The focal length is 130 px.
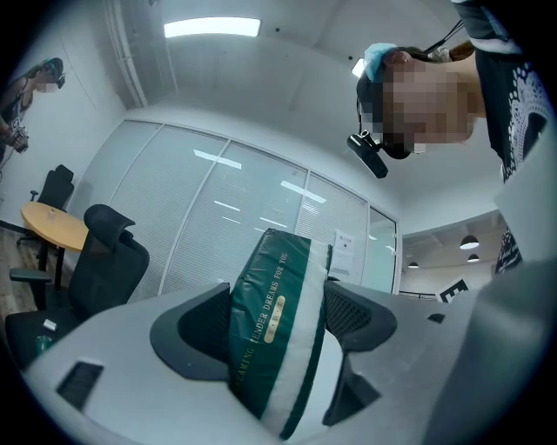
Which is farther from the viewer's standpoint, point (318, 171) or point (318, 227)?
point (318, 171)

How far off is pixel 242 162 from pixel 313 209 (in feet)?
3.242

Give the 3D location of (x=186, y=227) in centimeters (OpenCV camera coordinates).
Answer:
(-84.1, 4.5, 109.5)

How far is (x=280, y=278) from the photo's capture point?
9.0cm

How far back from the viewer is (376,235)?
1.713 m

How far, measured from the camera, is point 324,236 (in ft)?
4.730

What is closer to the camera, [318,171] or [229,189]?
[229,189]

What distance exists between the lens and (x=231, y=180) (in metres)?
1.315

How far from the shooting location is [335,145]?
1.857 meters

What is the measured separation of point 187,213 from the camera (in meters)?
1.119

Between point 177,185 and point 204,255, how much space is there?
2.603 ft

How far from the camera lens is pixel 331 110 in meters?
1.713

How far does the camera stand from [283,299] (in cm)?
8.0

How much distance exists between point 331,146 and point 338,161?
282 millimetres

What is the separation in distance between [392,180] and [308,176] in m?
2.015

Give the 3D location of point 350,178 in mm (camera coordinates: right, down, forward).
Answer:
(1135, -675, 1799)

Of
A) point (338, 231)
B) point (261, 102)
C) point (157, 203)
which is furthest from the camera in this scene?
point (261, 102)

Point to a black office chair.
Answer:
(105,266)
